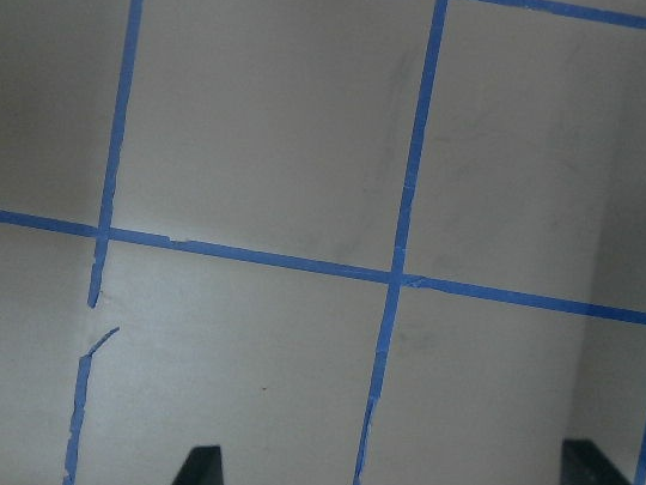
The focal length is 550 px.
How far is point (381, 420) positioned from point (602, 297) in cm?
21.3

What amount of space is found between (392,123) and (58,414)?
1.230ft

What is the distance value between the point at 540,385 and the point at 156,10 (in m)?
0.444

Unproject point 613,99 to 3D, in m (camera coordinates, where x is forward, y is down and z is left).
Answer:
(0.442, -0.117, -0.237)

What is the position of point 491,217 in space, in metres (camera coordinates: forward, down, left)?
(0.452, -0.021, -0.139)

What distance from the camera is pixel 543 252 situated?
0.451 metres

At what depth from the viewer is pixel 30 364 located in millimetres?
480

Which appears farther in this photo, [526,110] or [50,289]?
[50,289]

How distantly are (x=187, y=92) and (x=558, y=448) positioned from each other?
0.431m

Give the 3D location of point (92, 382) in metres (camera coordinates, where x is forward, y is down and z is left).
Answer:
(0.478, 0.119, 0.195)

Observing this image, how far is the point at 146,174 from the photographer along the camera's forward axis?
1.526 ft

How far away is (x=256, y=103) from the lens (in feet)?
1.499

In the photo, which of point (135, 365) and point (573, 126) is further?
point (135, 365)

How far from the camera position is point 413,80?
0.449 meters

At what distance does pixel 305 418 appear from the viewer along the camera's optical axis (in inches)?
18.49

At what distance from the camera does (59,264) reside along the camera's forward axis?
0.473 meters

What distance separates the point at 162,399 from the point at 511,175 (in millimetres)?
348

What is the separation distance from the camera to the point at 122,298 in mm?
472

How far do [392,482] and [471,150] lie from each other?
288mm

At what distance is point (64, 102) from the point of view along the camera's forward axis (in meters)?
0.466
